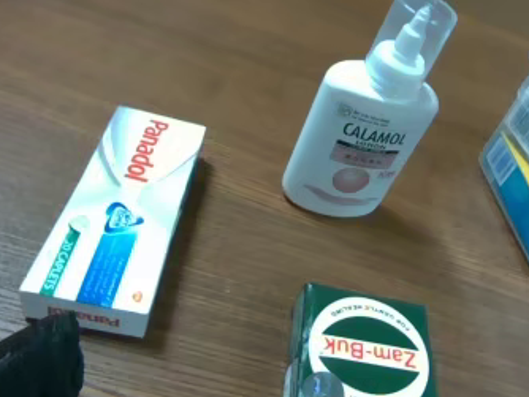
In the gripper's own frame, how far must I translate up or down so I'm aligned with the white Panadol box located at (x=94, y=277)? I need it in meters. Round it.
0.07 m down
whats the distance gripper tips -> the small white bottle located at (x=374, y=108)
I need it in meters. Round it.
0.17 m
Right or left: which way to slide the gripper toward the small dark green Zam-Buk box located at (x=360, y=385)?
Right
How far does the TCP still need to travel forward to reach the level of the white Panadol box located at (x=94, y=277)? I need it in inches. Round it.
4 in
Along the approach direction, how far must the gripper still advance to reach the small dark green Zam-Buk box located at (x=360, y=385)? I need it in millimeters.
82 mm
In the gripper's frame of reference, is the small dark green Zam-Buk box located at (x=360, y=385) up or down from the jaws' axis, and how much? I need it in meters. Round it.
0.11 m down
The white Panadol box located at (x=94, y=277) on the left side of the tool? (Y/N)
Y
